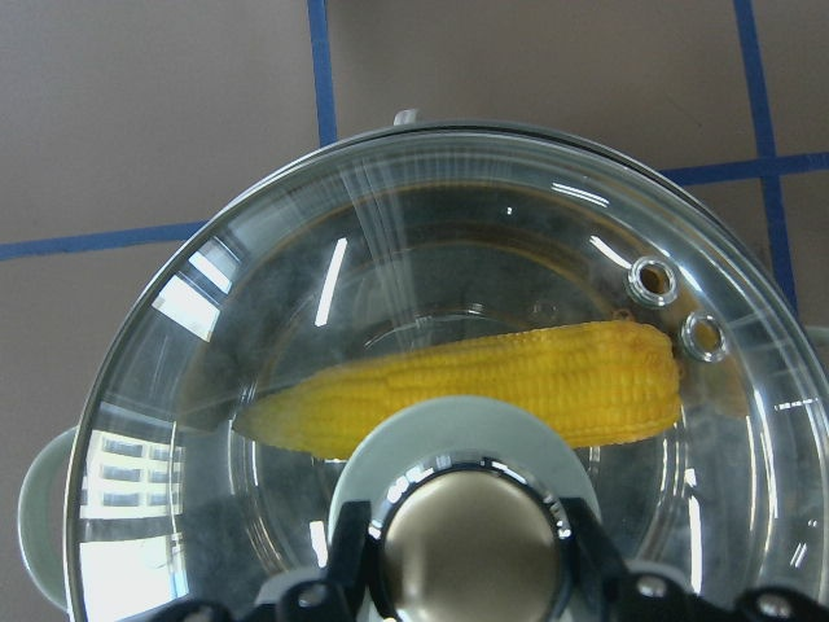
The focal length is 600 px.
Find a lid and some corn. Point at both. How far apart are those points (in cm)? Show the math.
Lid: at (407, 239), depth ≈ 23.7 cm
Corn: at (600, 381), depth ≈ 21.8 cm
Difference in the image plane ≈ 8.9 cm
Depth difference = 23.7 − 21.8 = 1.9 cm
Distance = √(difference in the image plane² + depth difference²) = √(8.9² + 1.9²) = 9.1 cm
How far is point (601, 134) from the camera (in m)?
0.329
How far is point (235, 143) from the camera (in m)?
0.338
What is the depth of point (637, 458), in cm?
23.3
